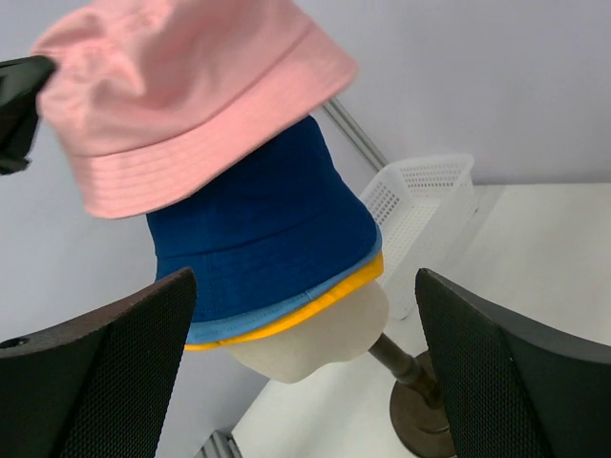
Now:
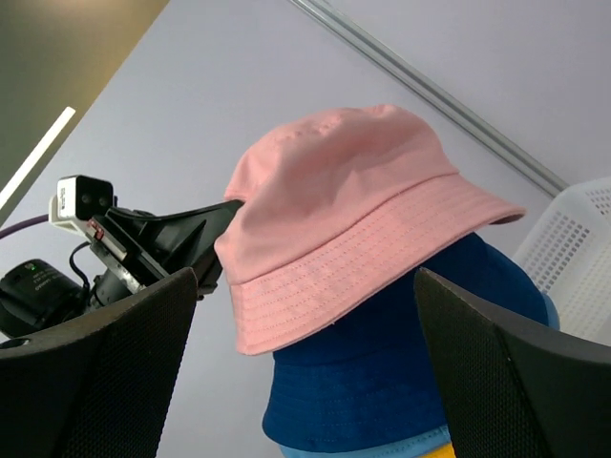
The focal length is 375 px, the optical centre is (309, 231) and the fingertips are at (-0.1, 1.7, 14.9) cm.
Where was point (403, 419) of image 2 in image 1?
[279, 287]
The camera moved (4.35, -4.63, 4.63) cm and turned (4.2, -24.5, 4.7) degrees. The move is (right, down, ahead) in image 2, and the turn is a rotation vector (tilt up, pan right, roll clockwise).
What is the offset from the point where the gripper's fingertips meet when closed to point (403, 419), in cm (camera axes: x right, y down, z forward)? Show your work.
Same point in image 1: (279, 287)
Lens distortion: small
Corrected for the turn = (279, 287) rotated by (-4.2, 24.5, -4.7) degrees = (452, 316)
Parallax in y = 316 − 419 = -103 px
Pixels from centre = 316 − 231 = 85 px
Depth = (focal length × move down − pixels from centre × move ahead) ÷ parallax = (375 × (-4.63) − 85 × 4.63) ÷ (-103) = (-1736.25 − 393.55) ÷ (-103) = -2129.8 ÷ (-103) = 20.7 cm
Right of the camera = (x − centre x) × depth ÷ focal length = (403 − 309) × 20.7 ÷ 375 = 5.2 cm
Down from the camera = (y − centre y) × depth ÷ focal length = (419 − 231) × 20.7 ÷ 375 = 10.4 cm
From the fingertips = (right, down, depth) − fingertips = (5.2, 10.4, 20.7) − (-0.1, 1.7, 14.9) = (5.3, 8.7, 5.8) cm
Would the fingertips close on that exact spot? no
